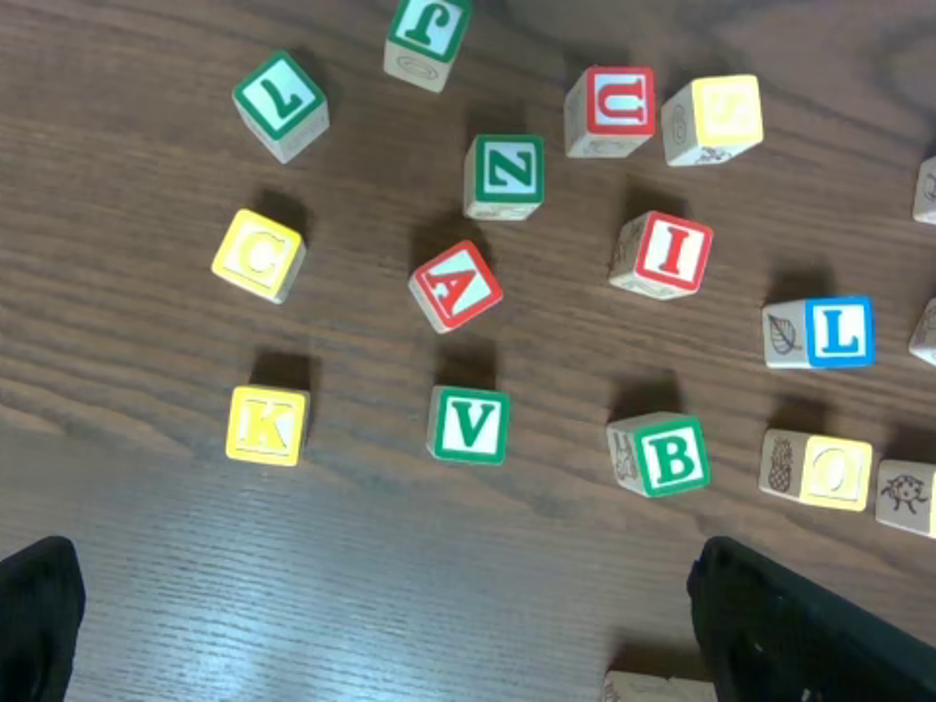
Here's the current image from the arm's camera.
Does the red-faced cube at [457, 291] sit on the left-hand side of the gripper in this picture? Nope
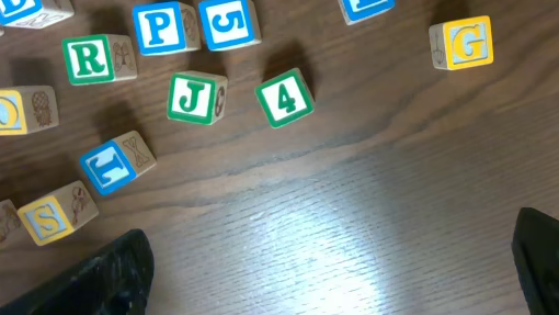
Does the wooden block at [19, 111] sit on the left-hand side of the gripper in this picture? Yep
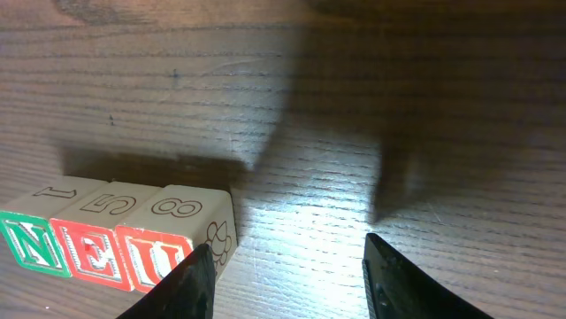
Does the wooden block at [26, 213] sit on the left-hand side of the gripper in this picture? Yep
